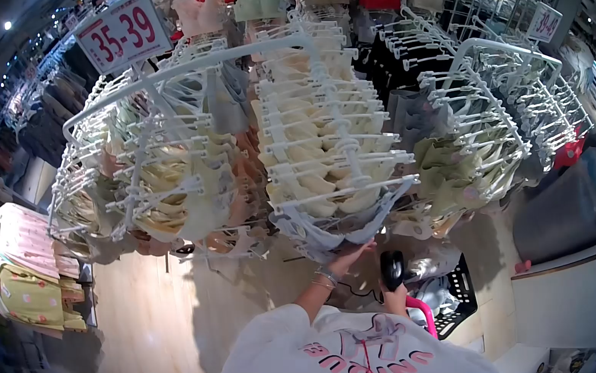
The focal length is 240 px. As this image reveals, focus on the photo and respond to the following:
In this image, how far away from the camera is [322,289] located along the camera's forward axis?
1.636 ft

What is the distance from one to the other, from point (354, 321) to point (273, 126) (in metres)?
0.456

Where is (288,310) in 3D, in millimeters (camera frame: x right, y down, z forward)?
(-21, 271, 464)

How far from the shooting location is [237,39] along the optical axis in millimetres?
1407

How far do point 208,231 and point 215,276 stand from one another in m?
1.095

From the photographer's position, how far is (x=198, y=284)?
1.430m

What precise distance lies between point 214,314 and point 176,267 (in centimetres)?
44.0

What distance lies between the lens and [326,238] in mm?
484

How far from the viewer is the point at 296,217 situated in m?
0.425

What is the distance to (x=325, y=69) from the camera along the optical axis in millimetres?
448

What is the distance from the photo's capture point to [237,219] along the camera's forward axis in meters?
0.828

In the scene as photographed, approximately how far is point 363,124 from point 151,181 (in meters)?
0.591

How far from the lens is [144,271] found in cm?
147.5

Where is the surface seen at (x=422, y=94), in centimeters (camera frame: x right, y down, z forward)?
(32.1, -23.7, 51.2)

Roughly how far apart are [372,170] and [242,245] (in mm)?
520

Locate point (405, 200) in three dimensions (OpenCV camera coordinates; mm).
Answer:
(519, 70, 1045)

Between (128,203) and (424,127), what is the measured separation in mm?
707

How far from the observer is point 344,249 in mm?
565
